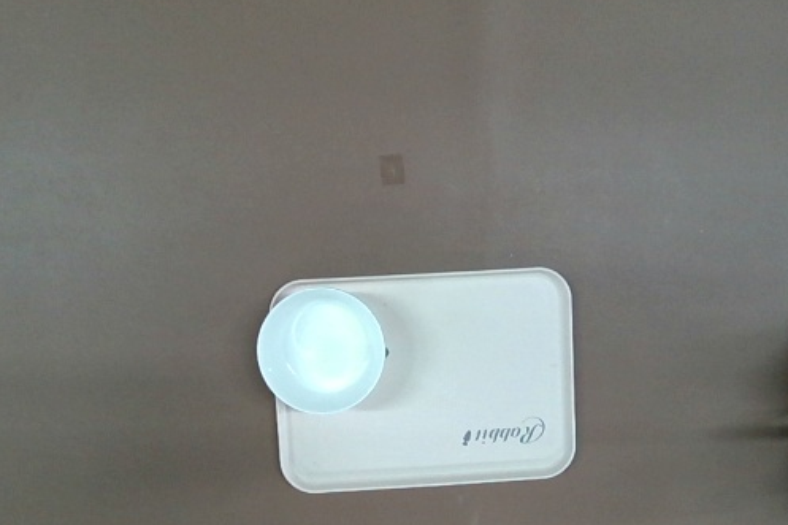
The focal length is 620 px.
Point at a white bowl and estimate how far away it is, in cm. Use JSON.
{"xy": [321, 348], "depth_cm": 60.5}
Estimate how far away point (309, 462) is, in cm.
63.4
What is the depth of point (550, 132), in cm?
61.7
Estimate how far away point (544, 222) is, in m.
0.625
